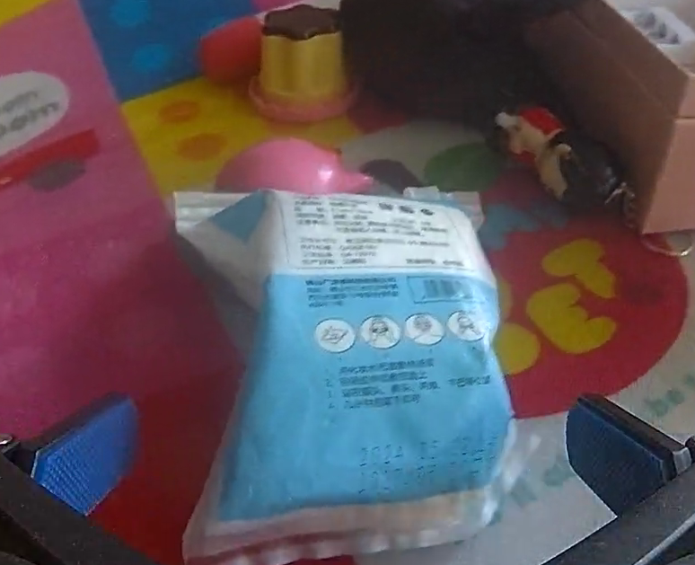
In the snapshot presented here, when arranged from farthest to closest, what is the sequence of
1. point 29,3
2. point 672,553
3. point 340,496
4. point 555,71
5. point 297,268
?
point 29,3
point 555,71
point 297,268
point 340,496
point 672,553

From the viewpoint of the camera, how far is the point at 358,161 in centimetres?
28.7

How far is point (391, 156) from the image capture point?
28.8cm

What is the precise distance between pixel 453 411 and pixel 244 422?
45 millimetres

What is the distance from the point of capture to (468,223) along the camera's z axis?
19.7cm

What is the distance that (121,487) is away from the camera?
0.176 meters

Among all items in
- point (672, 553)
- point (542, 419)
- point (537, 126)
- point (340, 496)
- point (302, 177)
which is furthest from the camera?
point (537, 126)

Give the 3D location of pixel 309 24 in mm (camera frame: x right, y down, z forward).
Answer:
(-18, -121, 299)

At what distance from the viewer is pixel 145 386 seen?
20.4cm

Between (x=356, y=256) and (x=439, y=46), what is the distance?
0.138 meters

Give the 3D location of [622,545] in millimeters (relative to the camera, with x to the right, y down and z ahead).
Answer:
(33, 32, 71)

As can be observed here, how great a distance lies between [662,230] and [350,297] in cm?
15.1

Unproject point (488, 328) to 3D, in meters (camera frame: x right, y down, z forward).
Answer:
(0.035, 0.011, 0.162)

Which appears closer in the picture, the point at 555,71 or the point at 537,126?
the point at 537,126

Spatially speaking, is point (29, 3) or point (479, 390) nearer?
point (479, 390)

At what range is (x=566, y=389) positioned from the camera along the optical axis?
19.8cm

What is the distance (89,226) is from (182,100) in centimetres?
10.6

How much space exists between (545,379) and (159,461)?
11.8 centimetres

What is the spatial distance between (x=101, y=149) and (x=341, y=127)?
119 millimetres

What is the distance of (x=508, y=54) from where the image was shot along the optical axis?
0.880 feet

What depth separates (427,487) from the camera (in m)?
0.139

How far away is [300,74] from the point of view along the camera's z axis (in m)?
0.303

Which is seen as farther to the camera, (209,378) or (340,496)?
(209,378)
